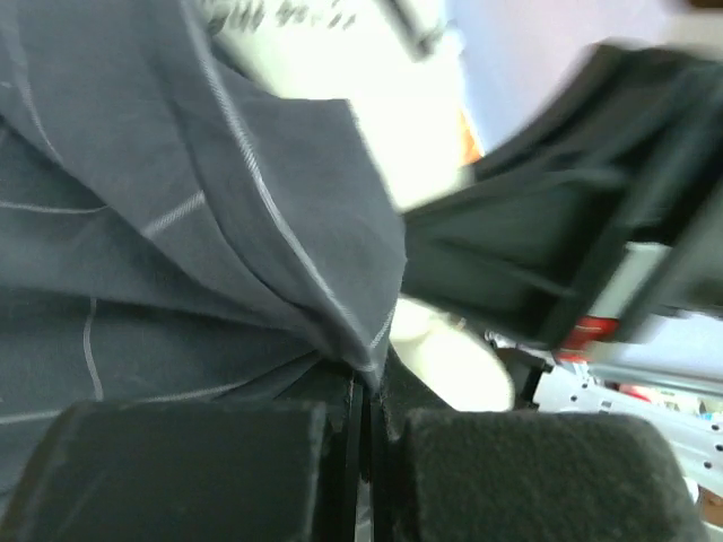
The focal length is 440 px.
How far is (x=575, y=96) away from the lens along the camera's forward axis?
14.9cm

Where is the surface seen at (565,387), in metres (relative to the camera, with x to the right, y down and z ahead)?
(0.205, 0.117, 0.456)

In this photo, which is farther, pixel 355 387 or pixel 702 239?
pixel 702 239

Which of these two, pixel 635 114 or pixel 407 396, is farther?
pixel 635 114

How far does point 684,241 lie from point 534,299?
4.8 centimetres

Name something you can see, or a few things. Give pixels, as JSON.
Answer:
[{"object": "pillow", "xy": [452, 364]}, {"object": "pillowcase", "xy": [171, 226]}]

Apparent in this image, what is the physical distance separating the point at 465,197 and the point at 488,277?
0.101 ft

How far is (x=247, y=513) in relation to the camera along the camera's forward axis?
0.097 feet

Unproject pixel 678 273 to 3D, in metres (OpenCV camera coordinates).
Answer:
(0.095, 0.000, 0.133)

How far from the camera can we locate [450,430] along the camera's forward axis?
0.033 metres

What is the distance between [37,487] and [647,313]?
0.520ft

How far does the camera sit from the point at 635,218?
5.19 inches

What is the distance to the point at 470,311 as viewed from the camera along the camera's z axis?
0.159 metres

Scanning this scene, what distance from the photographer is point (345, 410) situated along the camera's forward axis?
0.075m

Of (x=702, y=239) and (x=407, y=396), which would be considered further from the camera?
(x=702, y=239)

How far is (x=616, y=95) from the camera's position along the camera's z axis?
0.136 metres

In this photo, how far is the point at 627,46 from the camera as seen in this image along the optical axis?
0.141 meters

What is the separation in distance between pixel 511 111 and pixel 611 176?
566mm
